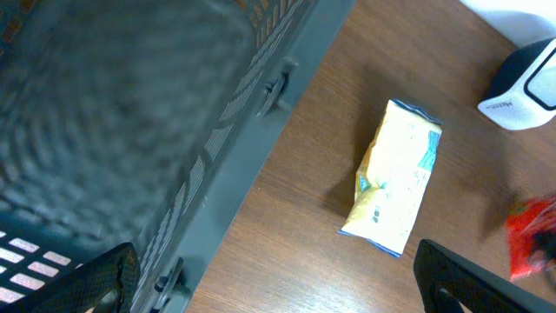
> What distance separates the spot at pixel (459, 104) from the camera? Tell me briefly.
I'd say 473 mm.
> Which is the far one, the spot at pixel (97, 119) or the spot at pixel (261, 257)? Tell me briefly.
The spot at pixel (261, 257) is the more distant one.
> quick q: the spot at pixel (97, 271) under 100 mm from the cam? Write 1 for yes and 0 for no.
1
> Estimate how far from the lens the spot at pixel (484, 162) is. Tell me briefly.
It's 486 mm away.
